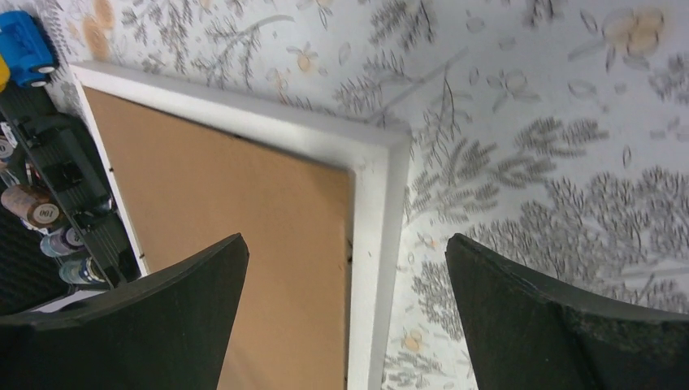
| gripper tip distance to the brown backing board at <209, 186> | 157 millimetres |
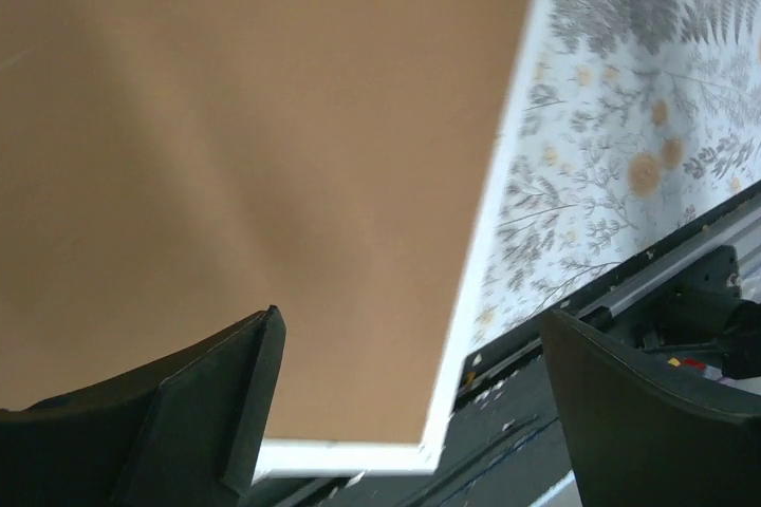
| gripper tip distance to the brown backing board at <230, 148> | 135 millimetres |
